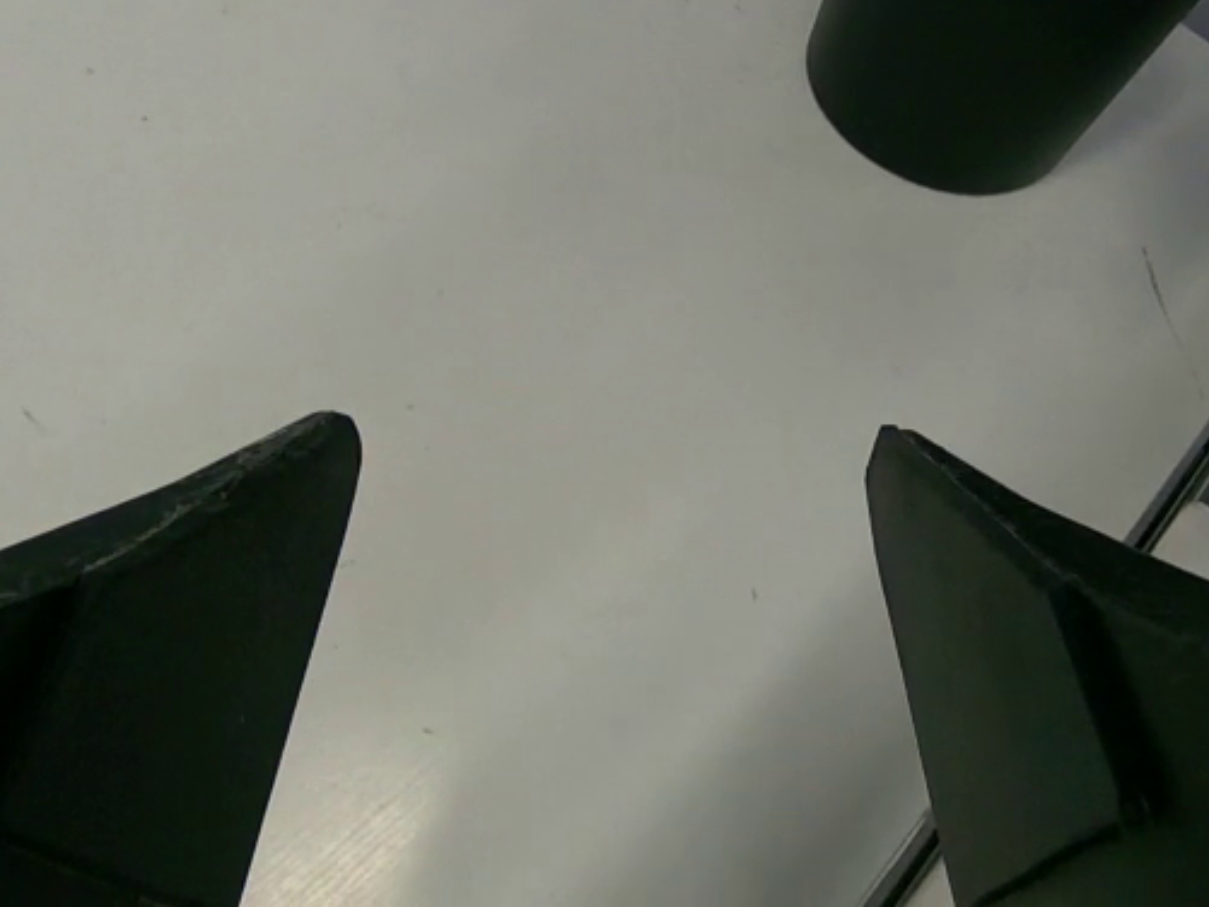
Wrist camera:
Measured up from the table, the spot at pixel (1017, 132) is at 2.4 inches.
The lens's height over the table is 16.1 inches.
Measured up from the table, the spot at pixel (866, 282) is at 0.0 inches.
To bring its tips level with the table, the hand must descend 10.8 inches.
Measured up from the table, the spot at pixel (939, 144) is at 1.6 inches.
